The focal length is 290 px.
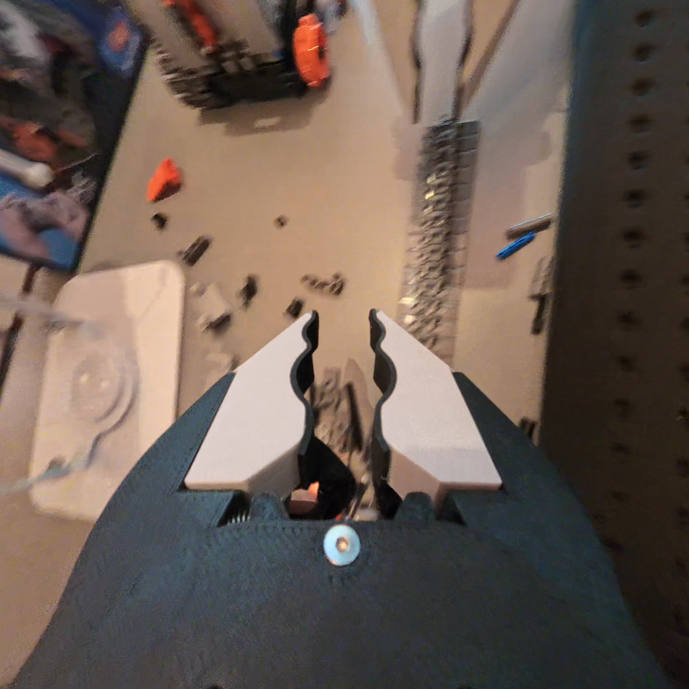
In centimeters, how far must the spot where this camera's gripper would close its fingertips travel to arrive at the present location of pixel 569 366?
12.1

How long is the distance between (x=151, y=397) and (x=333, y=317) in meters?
0.174

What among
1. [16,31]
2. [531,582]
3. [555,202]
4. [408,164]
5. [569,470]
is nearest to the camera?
[531,582]

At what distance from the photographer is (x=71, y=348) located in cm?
28.1

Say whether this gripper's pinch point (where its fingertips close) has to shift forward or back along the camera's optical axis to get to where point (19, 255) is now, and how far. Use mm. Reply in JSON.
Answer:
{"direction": "forward", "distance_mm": 115}

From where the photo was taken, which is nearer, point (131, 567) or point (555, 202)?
point (131, 567)

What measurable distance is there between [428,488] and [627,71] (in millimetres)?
249

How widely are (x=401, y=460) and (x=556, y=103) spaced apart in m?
0.253

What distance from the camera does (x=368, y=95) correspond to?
0.231 meters

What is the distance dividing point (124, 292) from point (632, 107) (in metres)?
0.393

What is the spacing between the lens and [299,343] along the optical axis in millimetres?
108

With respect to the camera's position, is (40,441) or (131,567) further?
(40,441)

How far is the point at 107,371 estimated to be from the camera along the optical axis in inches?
10.09

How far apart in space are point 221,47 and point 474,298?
27.3 centimetres

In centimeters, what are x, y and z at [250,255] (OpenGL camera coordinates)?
(-7.9, 7.5, -24.4)

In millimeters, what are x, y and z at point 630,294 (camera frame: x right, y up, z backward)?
(143, 25, -145)

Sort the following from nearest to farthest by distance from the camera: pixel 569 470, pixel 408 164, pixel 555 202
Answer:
pixel 569 470 < pixel 555 202 < pixel 408 164

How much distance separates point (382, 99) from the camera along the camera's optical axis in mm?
227

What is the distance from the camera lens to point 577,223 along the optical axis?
0.531 ft

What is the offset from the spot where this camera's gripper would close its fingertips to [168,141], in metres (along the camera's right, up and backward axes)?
(-0.179, 0.191, -0.142)

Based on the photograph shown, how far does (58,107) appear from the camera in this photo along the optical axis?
0.269 meters

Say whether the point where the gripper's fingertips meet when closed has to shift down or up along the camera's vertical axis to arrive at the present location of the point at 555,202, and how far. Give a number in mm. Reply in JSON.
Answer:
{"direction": "up", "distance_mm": 73}

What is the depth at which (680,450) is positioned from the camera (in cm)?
13.0

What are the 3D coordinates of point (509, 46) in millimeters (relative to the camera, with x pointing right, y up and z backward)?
(116, 209, -203)

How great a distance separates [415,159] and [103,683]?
0.263 m

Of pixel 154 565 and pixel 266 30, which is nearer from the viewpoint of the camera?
pixel 154 565

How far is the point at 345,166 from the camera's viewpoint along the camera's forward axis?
0.750 feet
